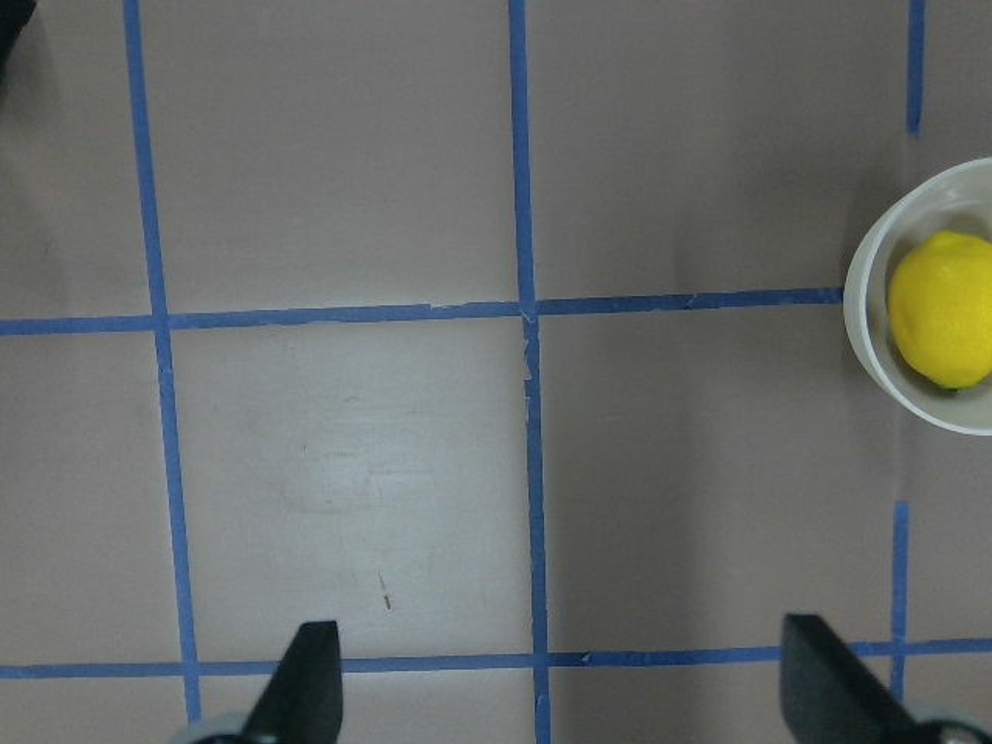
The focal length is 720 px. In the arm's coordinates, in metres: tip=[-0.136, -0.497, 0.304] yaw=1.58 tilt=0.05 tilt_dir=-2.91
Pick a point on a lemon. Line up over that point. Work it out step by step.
Lemon: pixel (941, 282)
Where the gripper would land: (528, 430)
Gap right in the picture: about 0.231 m
Gap up in the picture: about 0.087 m
Picture right, in the arm's axes = (cos(yaw), sin(yaw)) = (cos(1.58), sin(1.58)) = (-0.009, 1.000)
Picture up, in the arm's axes = (-sin(yaw), cos(yaw)) = (-1.000, -0.009)
Move = gap right * picture right + gap up * picture up = 0.231 * (-0.009, 1.000) + 0.087 * (-1.000, -0.009) = (-0.089, 0.230) m
Target = tip + move = (-0.136, -0.497) + (-0.089, 0.230) = (-0.225, -0.267) m
Length of the move = sqrt((-0.089)^2 + 0.230^2) = 0.247 m
Lined up to begin with (within 0.02 m)? 0.247 >= 0.02, so no
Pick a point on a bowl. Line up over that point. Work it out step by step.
Bowl: pixel (952, 200)
Where the gripper would land: (528, 430)
Gap right in the picture: about 0.263 m
Gap up in the picture: about 0.139 m
Picture right, in the arm's axes = (cos(yaw), sin(yaw)) = (cos(1.58), sin(1.58)) = (-0.009, 1.000)
Picture up, in the arm's axes = (-sin(yaw), cos(yaw)) = (-1.000, -0.009)
Move = gap right * picture right + gap up * picture up = 0.263 * (-0.009, 1.000) + 0.139 * (-1.000, -0.009) = (-0.141, 0.262) m
Target = tip + move = (-0.136, -0.497) + (-0.141, 0.262) = (-0.277, -0.235) m
Length of the move = sqrt((-0.141)^2 + 0.262^2) = 0.298 m
Lined up to begin with (within 0.02 m)? 0.298 >= 0.02, so no
